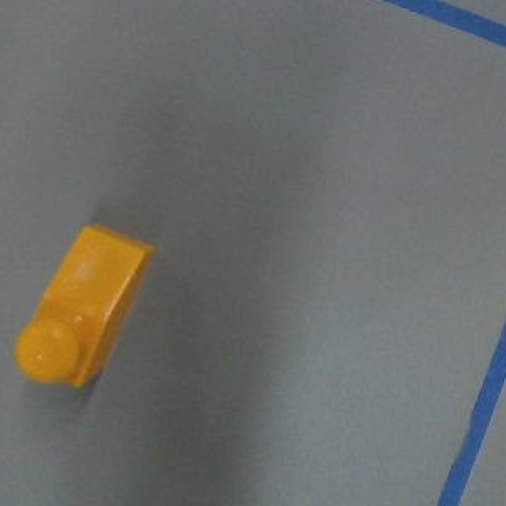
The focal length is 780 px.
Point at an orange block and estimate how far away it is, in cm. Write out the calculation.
Location: (83, 305)
Edge pixels: (48, 382), (115, 233)
Apparent size = √((115 − 48)² + (382 − 233)²) = 163 px
Physical size ≈ 7.1 cm
Depth = focal length × physical size ÷ apparent size = 780 × 7.1 ÷ 163 = 34.0 cm
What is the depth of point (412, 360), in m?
0.386
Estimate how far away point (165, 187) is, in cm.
38.5
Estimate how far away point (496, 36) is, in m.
0.390
